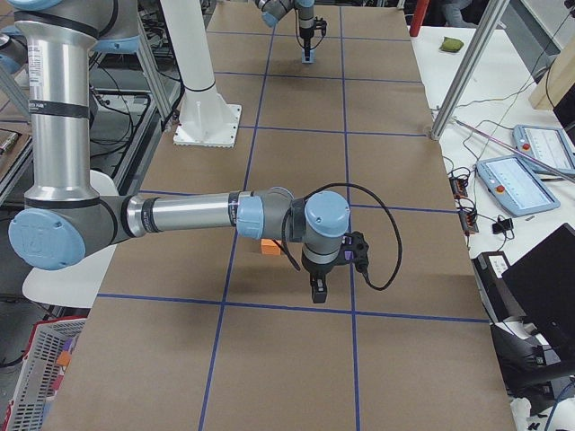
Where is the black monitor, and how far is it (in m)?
(534, 353), 0.985 m
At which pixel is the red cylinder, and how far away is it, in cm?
(419, 13), 202.1 cm
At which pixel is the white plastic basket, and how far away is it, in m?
(39, 369), 1.565 m
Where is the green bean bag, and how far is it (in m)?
(450, 44), 2.016 m
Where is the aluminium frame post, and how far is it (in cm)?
(491, 14), 101.6 cm
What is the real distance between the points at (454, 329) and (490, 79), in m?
1.552
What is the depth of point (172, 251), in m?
1.122
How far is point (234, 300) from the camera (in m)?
1.027
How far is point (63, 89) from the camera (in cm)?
54.8
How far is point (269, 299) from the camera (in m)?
1.029
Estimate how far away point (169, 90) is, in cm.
134.9
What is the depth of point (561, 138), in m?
1.559
